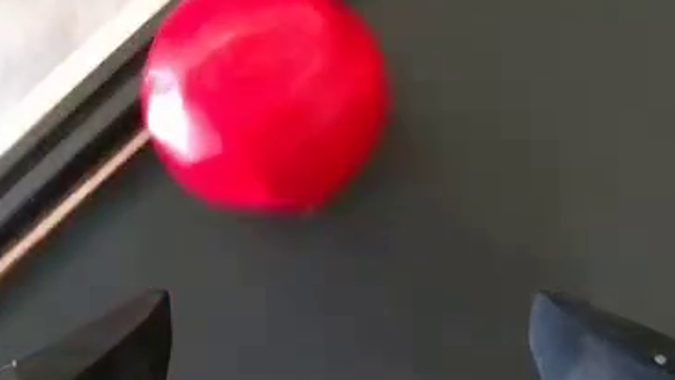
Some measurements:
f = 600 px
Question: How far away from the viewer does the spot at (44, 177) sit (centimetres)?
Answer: About 19.7 cm.

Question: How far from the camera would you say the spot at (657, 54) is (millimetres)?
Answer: About 190 mm.

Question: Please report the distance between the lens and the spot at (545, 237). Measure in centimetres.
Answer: About 18.8 cm.

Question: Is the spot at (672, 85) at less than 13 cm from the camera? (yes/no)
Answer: No.

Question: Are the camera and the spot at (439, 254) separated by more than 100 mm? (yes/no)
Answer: Yes.

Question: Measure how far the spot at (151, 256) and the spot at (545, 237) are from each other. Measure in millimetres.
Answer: About 131 mm.

